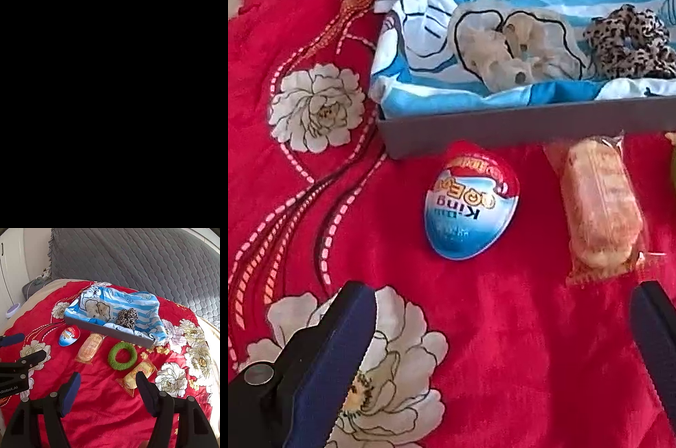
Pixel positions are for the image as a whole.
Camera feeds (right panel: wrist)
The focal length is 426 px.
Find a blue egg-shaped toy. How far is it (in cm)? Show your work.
Pixel: (470, 211)
Endpoints: (439, 256), (498, 159)
Span in the image = √((498 - 439)² + (256 - 159)²) = 114 px
True span ≈ 6.7 cm
Distance from the camera = focal length × true span / span in the image = 426 × 6.7 / 114 = 25.0 cm
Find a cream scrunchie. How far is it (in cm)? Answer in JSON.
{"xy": [510, 44], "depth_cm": 33.1}
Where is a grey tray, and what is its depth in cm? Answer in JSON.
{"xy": [575, 125], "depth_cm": 29.4}
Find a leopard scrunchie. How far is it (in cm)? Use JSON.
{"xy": [634, 41], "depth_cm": 33.0}
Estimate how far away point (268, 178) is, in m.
0.27
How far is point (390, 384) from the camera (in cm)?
20.7
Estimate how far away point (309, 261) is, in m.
0.24
